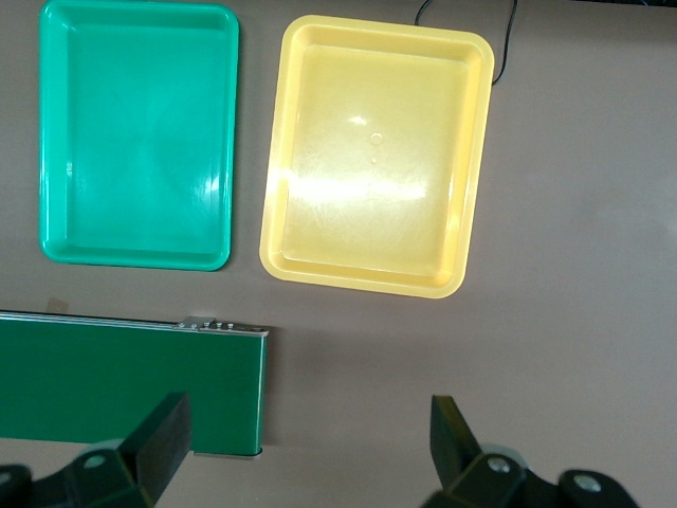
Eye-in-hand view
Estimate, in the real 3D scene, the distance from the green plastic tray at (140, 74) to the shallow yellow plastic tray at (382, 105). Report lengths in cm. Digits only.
32.4
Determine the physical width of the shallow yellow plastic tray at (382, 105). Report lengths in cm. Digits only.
26.1
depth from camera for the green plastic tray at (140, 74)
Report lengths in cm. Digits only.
54.0
